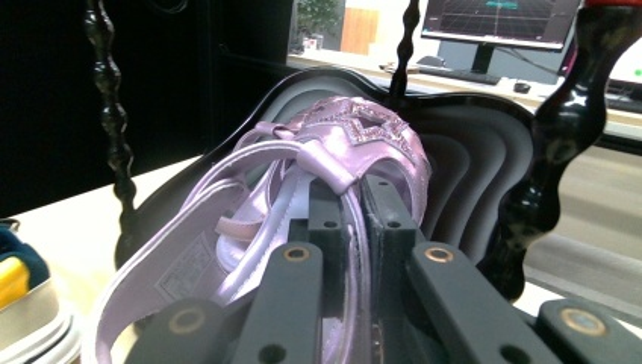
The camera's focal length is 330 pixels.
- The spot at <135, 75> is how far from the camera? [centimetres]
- ~129.1 centimetres
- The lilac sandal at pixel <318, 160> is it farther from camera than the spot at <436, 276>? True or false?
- True
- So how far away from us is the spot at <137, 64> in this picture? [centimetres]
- ~128.1 centimetres
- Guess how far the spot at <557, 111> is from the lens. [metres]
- ~0.087 metres
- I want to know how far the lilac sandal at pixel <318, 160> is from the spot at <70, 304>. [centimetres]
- ~35.9 centimetres
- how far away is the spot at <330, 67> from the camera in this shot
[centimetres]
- ~38.0 centimetres
